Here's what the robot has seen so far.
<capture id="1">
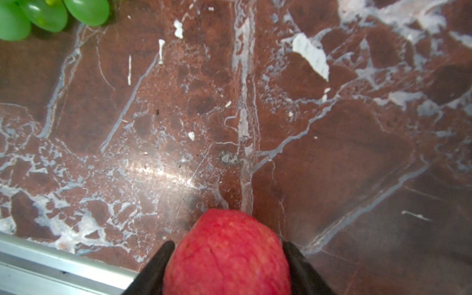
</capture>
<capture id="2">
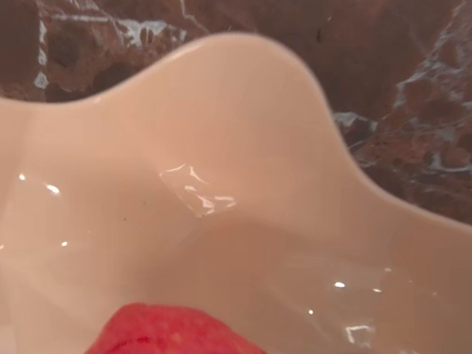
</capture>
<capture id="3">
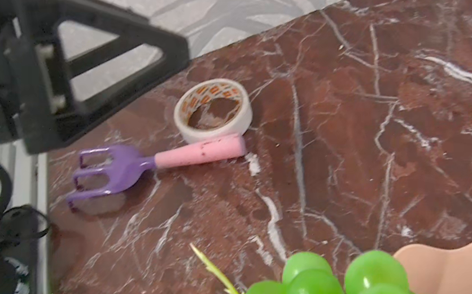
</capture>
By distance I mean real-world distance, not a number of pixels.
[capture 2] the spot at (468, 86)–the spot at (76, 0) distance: 18 cm
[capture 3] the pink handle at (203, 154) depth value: 45 cm
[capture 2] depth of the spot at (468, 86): 20 cm
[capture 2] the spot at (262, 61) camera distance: 10 cm
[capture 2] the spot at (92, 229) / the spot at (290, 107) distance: 7 cm
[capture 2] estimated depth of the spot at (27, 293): 12 cm
